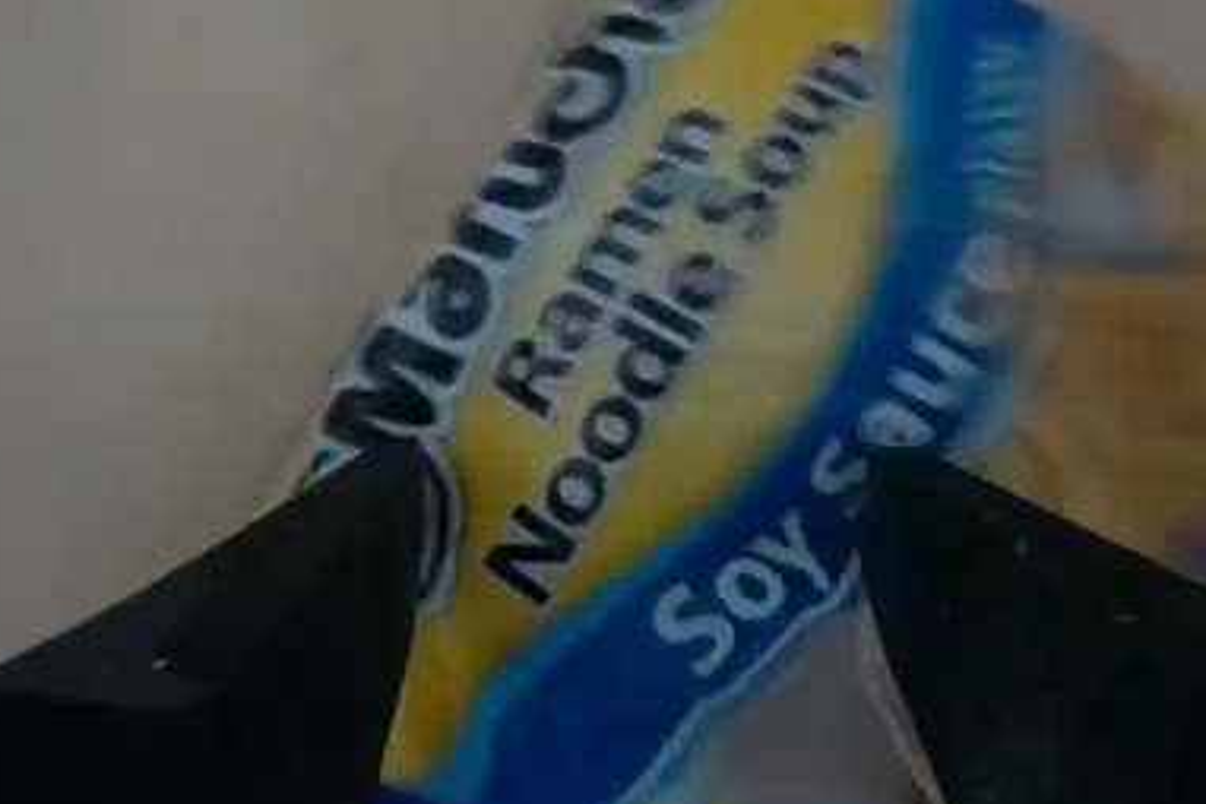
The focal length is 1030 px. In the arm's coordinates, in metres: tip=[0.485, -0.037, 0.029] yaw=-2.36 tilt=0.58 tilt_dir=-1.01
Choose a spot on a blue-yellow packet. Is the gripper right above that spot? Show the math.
Blue-yellow packet: at (856, 226)
Where the gripper would land: (658, 495)
Gap right in the picture ≈ 0.021 m
Gap up in the picture ≈ 0.028 m
Picture right, in the arm's axes = (cos(yaw), sin(yaw)) = (cos(-2.36), sin(-2.36)) = (-0.710, -0.704)
Picture up, in the arm's axes = (-sin(yaw), cos(yaw)) = (0.704, -0.710)
Move = gap right × picture right + gap up × picture up = 0.021 × (-0.710, -0.704) + 0.028 × (0.704, -0.710) = (0.005, -0.035) m
New position = tip + move = (0.485, -0.037) + (0.005, -0.035) = (0.490, -0.072) m
Length of the move = √(0.005² + (-0.035)²) = 0.035 m
Lined up (within 0.02 m)? 0.035 ≥ 0.02, so no
